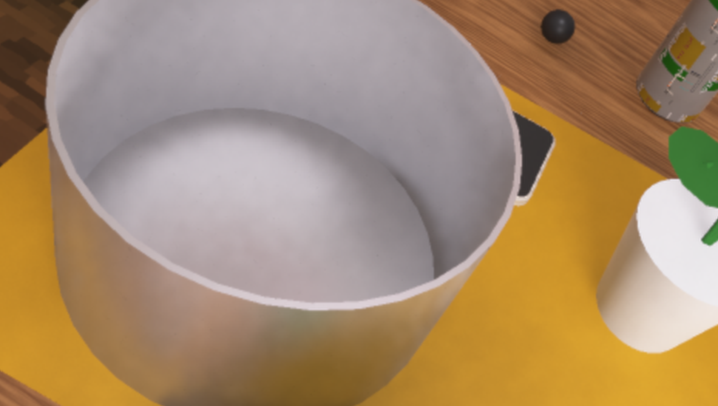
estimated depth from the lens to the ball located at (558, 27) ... 615 mm
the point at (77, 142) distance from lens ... 430 mm
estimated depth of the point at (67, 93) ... 389 mm
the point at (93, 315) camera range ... 386 mm
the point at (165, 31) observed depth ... 444 mm
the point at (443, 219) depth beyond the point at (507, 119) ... 68 mm
